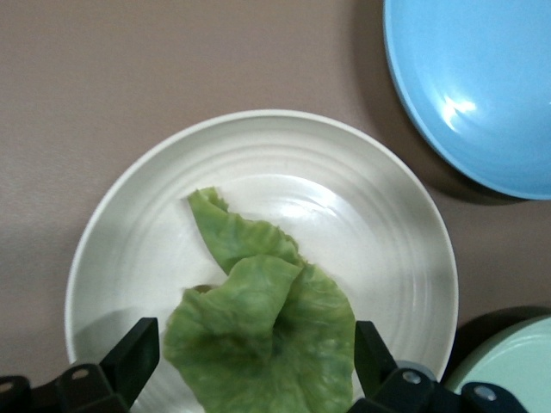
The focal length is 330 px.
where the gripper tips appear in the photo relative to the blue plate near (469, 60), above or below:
below
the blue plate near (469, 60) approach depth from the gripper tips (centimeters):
5.0
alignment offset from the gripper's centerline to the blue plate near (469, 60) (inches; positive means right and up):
[5.0, 5.9]
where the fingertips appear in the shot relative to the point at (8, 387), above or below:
above
